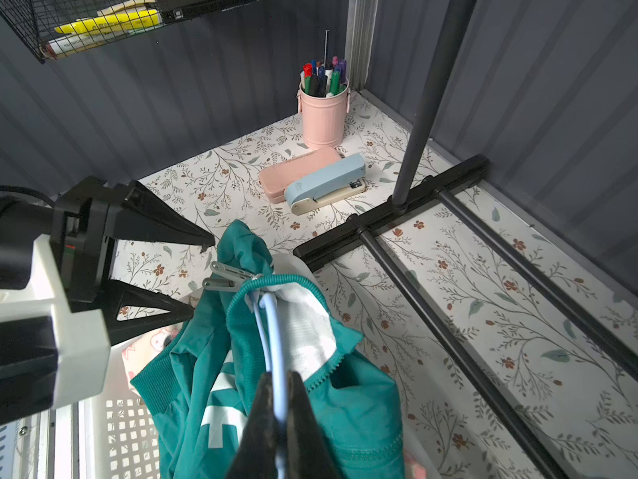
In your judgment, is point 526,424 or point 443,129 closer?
point 526,424

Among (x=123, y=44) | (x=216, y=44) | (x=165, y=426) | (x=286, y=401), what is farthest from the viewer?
(x=216, y=44)

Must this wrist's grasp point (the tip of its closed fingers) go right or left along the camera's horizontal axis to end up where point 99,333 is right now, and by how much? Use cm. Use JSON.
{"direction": "left", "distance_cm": 9.2}

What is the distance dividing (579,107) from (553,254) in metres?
0.194

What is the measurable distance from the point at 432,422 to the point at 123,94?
705 mm

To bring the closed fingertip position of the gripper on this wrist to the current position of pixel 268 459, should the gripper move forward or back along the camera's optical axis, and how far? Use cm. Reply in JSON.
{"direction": "back", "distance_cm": 3.5}

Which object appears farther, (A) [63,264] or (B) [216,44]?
(B) [216,44]

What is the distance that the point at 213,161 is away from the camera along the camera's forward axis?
57.1 cm

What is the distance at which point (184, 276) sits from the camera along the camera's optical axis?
1.401 feet

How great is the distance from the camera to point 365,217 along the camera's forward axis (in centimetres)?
44.6

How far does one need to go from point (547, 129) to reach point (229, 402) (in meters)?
0.555

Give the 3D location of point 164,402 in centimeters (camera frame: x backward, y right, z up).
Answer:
(-24.7, -15.2, -14.8)

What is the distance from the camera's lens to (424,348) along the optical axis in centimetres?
38.2

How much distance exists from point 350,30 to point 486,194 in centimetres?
46.4

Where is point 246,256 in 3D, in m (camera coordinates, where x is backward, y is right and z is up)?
(-0.254, -0.072, -0.015)

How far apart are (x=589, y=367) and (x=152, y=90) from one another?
31.37 inches

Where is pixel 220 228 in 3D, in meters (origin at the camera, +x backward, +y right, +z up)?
(-0.479, -0.186, 0.019)

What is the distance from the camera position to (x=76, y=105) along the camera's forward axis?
443mm

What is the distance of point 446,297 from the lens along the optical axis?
1.378 feet

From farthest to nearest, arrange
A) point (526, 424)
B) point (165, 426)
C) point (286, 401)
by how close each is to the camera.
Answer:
point (526, 424), point (165, 426), point (286, 401)

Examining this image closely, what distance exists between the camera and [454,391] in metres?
0.358

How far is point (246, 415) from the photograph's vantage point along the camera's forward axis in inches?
8.42

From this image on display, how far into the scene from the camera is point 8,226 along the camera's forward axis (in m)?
0.141

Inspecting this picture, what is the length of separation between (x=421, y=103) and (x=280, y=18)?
40.4cm

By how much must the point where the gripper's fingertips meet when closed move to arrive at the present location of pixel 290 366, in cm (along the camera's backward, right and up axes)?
(-10.9, -1.1, -4.1)

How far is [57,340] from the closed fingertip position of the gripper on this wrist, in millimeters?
100

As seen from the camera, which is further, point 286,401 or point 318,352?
point 318,352
